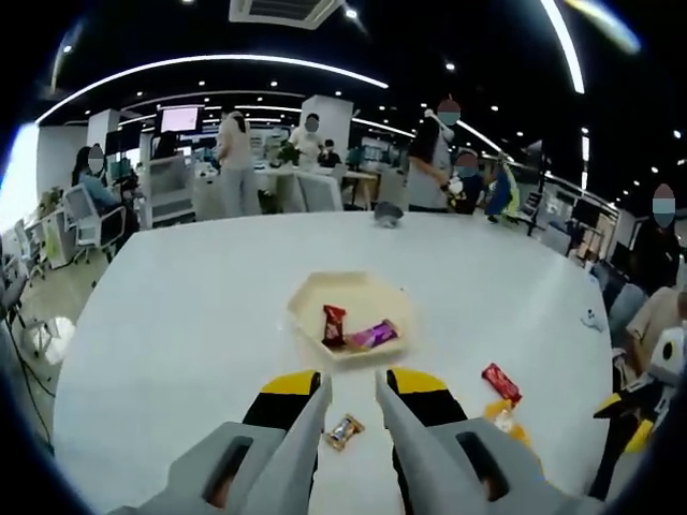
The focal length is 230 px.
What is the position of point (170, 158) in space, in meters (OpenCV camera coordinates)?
(-1.439, -0.859, 1.255)

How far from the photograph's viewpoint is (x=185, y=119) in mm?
1618

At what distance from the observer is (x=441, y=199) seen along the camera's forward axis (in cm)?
133.1

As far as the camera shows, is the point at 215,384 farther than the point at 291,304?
No

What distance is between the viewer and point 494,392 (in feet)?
0.815

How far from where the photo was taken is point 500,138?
12.921ft

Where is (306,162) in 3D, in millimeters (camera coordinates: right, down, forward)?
(-586, -1415, 2888)

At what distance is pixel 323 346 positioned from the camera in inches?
10.97

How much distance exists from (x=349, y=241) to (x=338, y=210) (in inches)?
16.75

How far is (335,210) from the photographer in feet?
3.465

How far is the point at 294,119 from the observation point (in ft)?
16.846

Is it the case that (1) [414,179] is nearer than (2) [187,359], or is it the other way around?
(2) [187,359]

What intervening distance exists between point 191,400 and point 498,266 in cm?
89.9

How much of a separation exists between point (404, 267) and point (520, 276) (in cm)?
47.4

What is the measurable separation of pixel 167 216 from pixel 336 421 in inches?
76.24

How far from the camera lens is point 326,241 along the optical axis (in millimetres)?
658

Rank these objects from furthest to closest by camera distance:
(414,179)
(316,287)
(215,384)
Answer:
(414,179) → (316,287) → (215,384)

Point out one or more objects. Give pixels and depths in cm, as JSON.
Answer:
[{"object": "red wrapper", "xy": [334, 326], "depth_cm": 32.2}, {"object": "lone gold candy", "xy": [342, 431], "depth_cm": 19.3}]
